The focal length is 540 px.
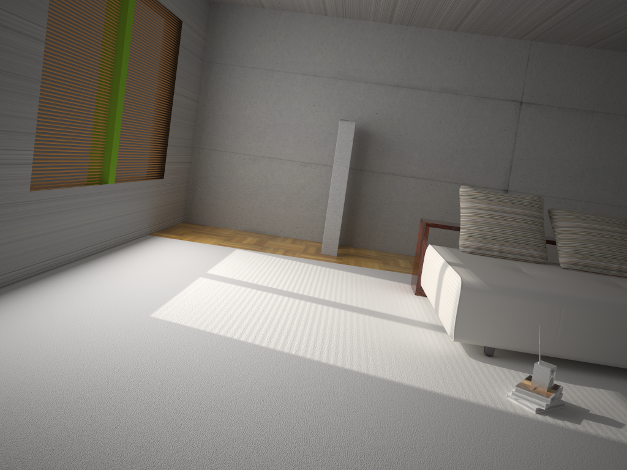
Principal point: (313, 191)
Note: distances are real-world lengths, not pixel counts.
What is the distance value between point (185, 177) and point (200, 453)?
5783 millimetres

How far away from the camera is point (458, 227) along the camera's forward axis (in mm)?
5170

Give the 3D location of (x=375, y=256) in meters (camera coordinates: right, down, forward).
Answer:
(0.81, 0.85, 7.11)

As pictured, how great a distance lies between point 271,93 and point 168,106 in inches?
60.4

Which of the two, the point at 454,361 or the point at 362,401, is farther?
the point at 454,361

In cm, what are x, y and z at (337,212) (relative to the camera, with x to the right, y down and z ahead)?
(30, 26, 669)

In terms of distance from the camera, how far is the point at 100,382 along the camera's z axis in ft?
8.40

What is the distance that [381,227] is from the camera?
7.61 m

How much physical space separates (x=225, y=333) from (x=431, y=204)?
4704mm

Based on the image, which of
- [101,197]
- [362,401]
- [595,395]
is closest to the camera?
[362,401]

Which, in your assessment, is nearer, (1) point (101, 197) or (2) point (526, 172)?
(1) point (101, 197)

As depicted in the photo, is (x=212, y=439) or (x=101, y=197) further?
(x=101, y=197)

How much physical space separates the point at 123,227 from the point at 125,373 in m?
3.20

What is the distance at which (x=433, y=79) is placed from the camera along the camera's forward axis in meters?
7.45

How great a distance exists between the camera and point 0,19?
3346 millimetres

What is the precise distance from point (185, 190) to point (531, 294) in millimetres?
5240

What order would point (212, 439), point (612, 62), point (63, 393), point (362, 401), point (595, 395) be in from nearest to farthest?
point (212, 439) → point (63, 393) → point (362, 401) → point (595, 395) → point (612, 62)

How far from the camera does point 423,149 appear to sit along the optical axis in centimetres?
752

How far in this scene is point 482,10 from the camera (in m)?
6.31

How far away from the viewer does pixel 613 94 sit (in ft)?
23.9

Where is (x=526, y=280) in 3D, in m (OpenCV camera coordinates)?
(1.53, 0.64, 3.90)

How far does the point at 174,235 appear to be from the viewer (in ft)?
21.9

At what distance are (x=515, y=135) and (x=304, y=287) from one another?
4.12 metres
